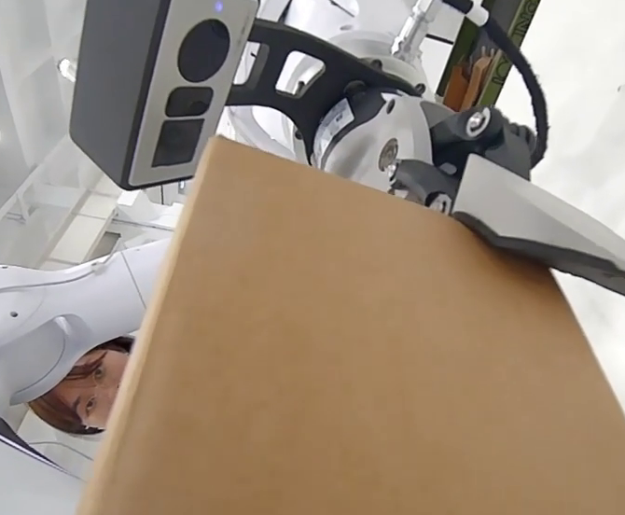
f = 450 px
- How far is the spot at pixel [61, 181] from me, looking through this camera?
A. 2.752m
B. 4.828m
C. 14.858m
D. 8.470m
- B
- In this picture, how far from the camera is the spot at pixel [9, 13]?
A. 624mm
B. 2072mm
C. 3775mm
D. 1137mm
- C
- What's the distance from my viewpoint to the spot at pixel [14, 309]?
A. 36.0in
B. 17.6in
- B
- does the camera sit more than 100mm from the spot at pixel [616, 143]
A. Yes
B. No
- A
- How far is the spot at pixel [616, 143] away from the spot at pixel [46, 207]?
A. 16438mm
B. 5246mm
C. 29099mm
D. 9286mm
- B
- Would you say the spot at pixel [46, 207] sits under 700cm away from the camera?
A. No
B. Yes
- B
